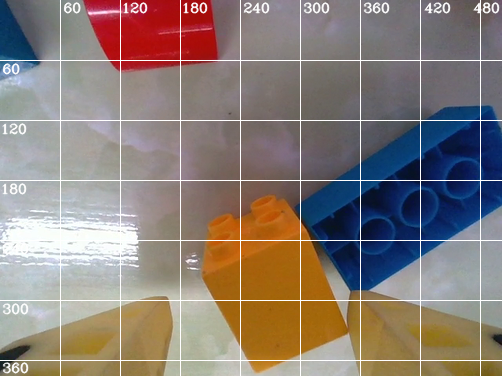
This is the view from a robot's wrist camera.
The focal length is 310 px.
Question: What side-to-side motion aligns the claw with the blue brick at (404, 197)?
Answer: 4.4cm right, more or less.

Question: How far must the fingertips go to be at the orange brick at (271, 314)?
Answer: 0.6cm away.

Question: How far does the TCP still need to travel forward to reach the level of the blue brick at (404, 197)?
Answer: 1.4cm.

